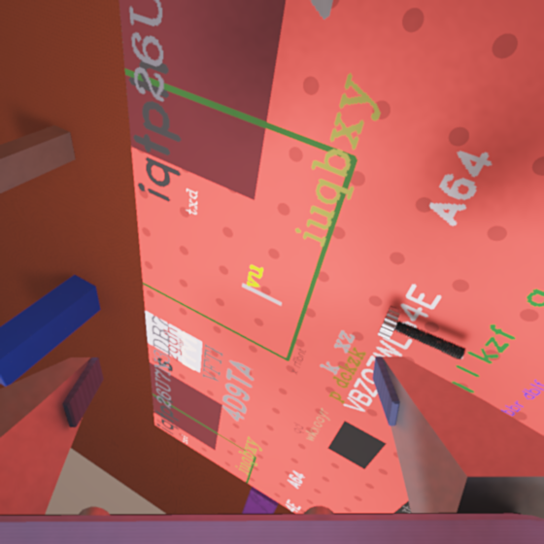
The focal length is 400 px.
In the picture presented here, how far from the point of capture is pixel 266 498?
1.25 m

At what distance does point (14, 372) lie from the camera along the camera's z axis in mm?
1727

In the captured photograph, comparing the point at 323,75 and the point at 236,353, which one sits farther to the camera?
the point at 236,353

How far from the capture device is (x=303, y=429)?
0.28m

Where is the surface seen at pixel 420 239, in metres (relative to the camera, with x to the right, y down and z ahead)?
(0.058, -0.013, 0.155)

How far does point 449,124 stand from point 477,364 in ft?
0.35

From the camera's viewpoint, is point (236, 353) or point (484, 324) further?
point (236, 353)

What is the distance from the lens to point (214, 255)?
216 mm

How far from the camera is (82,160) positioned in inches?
58.56

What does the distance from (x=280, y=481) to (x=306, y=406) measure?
0.13 meters

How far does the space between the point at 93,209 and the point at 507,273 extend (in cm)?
171.1

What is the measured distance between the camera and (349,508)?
31.2 centimetres

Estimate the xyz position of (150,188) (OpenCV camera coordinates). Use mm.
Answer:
(-64, -44, 210)

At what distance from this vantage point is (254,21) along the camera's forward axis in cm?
13.8

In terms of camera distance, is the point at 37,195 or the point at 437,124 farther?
the point at 37,195

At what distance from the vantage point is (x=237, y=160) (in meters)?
0.17

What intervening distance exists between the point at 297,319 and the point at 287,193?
7.3 centimetres
